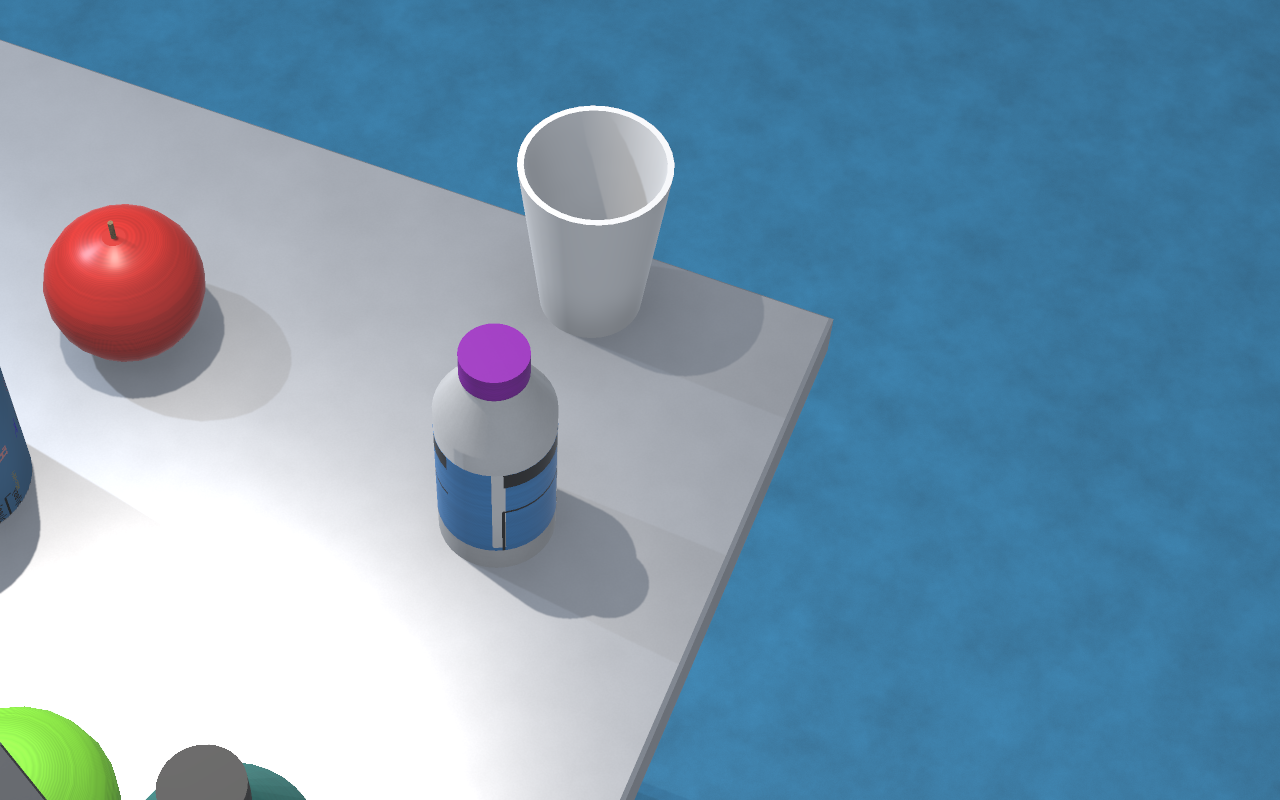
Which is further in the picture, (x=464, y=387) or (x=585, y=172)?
(x=585, y=172)

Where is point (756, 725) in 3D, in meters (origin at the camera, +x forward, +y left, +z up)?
(1.914, -0.102, -0.284)

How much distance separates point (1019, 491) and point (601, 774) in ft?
3.94

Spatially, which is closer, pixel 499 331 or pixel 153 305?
pixel 499 331

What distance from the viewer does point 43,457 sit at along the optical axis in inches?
39.52

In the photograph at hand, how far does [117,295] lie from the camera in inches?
38.79

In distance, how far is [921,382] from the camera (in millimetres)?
2132

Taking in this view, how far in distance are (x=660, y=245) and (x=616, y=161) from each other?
1188mm

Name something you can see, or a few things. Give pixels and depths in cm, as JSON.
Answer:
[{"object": "bottle", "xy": [495, 450], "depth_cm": 90.6}]

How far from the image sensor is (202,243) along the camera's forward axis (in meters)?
1.08

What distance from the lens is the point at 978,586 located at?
6.574ft

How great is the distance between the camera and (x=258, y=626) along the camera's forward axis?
95.9 centimetres

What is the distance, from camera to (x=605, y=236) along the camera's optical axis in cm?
97.8

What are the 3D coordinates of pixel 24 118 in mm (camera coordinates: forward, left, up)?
(1120, 314, 144)

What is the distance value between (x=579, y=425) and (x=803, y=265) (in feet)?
3.96

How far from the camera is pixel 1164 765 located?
6.263 feet

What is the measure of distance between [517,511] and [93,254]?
0.749 feet
